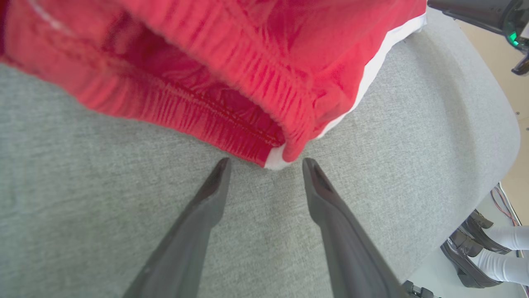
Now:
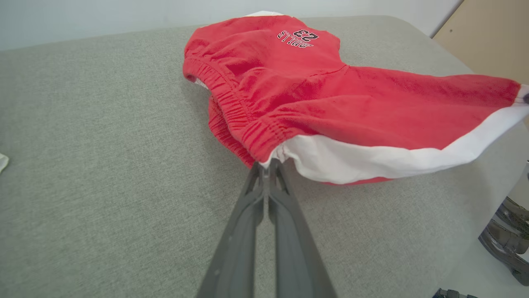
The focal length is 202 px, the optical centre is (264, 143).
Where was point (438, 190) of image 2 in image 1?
[440, 156]
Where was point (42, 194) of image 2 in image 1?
out of view
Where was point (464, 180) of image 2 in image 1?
[467, 156]
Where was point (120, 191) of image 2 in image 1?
out of view
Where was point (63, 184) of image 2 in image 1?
out of view
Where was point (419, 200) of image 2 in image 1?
[418, 161]
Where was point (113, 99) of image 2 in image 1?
out of view
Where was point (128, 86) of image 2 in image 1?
out of view
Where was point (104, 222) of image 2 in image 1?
out of view
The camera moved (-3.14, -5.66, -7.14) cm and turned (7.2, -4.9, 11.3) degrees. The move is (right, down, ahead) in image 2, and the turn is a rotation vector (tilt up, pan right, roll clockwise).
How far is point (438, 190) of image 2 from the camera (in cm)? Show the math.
In image 1: (440, 156)
Lens distortion: small
Without the rotation = (440, 156) rotated by (-7.2, 4.9, -11.3) degrees = (476, 144)
Parallax in y = 144 − 190 = -46 px
Pixels from centre = 144 − 143 = 1 px
Depth = (focal length × move down − pixels from centre × move ahead) / parallax = (202 × (-5.66) − 1 × (-7.14)) / (-46) = (-1143.32 − (-7.14)) / (-46) = -1136.18 / (-46) = 24.7 cm
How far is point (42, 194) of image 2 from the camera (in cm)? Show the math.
In image 1: out of view, so can't triangulate
Depth ≈ 14.1 cm
